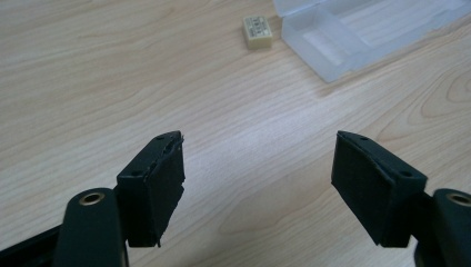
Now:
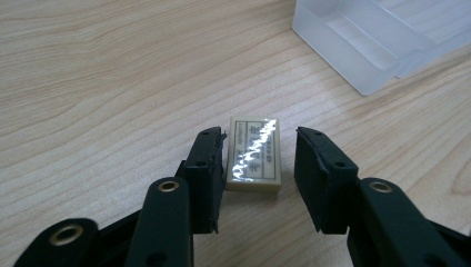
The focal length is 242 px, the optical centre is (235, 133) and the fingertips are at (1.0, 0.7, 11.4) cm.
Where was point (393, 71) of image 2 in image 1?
[345, 66]
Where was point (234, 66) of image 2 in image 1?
[241, 64]
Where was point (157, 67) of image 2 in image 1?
[189, 66]
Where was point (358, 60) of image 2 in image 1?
[321, 59]
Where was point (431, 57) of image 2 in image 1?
[373, 56]
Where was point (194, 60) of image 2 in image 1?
[214, 61]
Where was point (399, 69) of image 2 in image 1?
[349, 65]
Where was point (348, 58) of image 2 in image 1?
[316, 58]
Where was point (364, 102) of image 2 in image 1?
[328, 87]
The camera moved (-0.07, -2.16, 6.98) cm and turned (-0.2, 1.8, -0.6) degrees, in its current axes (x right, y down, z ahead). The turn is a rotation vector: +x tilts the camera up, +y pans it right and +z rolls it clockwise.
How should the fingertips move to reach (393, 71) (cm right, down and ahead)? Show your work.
Same point in image 1: (345, 66)
Lens distortion: small
With the camera's turn undone = (345, 66) rotated by (0.2, -1.8, 0.6) degrees = (337, 67)
Shift in x = 337 - 393 = -56 px
Pixels from centre = 337 - 235 = 102 px
Depth = (focal length * move right - pixels from centre * move ahead) / shift = (242 * (-0.07) - 102 * 6.98) / (-56) = (-16.94 - 711.96) / (-56) = -728.9 / (-56) = 13.0 cm
Right of the camera = (x - centre x) * depth / focal length = (393 - 235) * 13.0 / 242 = 8.5 cm
Down from the camera = (y - centre y) * depth / focal length = (71 - 133) * 13.0 / 242 = -3.3 cm
Offset = (right, down, depth) - fingertips = (8.5, -3.3, 13.0) - (1.0, 0.7, 11.4) = (7.5, -4.0, 1.6) cm
Between the fingers? no
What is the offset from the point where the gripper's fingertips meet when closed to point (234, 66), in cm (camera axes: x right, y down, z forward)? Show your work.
Same point in image 1: (241, 64)
Lens distortion: small
With the camera's turn undone = (241, 64) rotated by (0.2, -1.8, 0.6) degrees = (234, 63)
Shift in y = 63 - 66 = -3 px, too small to triangulate
Estimated depth ≈ 14.5 cm
Right of the camera = (x - centre x) * depth / focal length = (234 - 235) * 14.5 / 242 = -0.1 cm
Down from the camera = (y - centre y) * depth / focal length = (66 - 133) * 14.5 / 242 = -4.0 cm
Offset = (right, down, depth) - fingertips = (-0.1, -4.0, 14.5) - (1.0, 0.7, 11.4) = (-1.1, -4.7, 3.1) cm
Between the fingers? no
